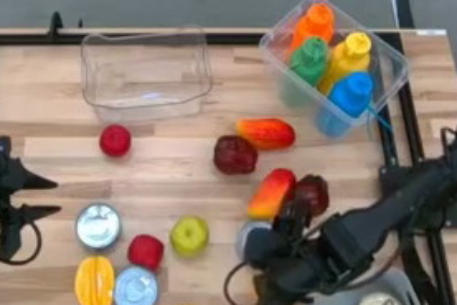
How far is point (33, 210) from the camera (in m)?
0.773
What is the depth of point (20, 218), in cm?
74.9
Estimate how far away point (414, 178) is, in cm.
65.0
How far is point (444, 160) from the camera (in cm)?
63.8
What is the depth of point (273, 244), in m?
0.791
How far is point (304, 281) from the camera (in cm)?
69.5
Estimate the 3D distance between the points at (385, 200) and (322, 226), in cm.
8.6
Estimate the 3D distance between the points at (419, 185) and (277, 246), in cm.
23.3
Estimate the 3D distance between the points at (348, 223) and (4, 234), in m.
0.459
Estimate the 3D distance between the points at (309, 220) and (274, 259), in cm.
10.7
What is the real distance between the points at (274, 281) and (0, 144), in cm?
43.8
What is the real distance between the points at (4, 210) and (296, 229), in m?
0.453
